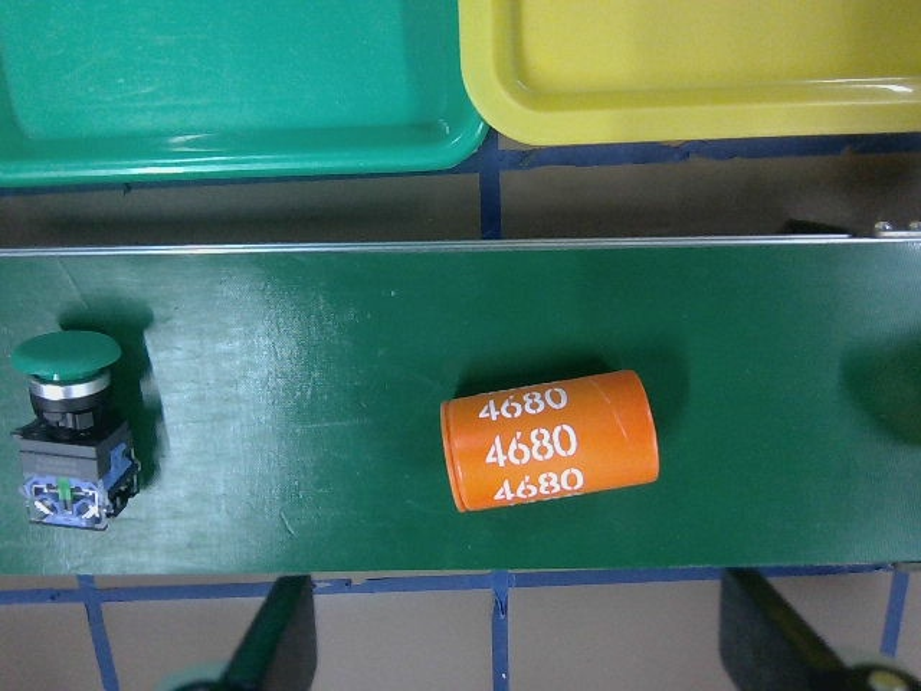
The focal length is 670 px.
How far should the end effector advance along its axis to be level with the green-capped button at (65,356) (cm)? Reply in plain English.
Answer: Depth-wise, along the approach, the green-capped button at (65,356) lies in front of the fingers by 10.9 cm.
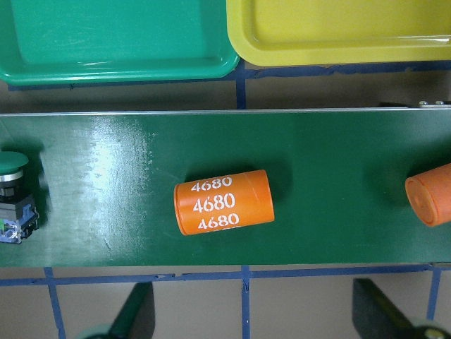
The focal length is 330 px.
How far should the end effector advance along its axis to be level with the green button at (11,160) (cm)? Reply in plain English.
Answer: Depth-wise, along the approach, the green button at (11,160) lies in front of the fingers by 12.9 cm.
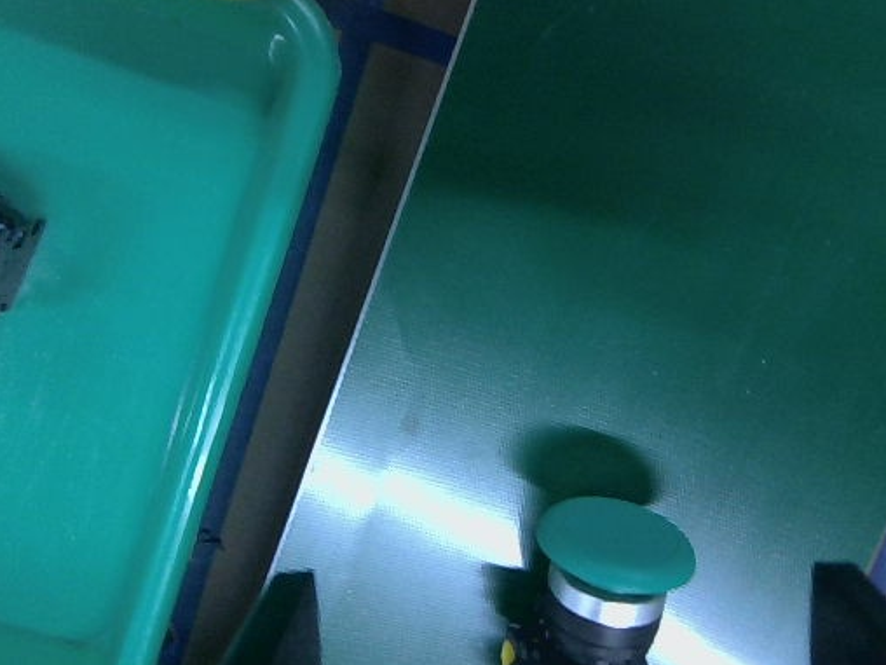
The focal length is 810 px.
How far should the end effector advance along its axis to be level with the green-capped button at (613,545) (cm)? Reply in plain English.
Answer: Depth-wise, along the approach, the green-capped button at (613,545) lies in front of the fingers by 3.7 cm.
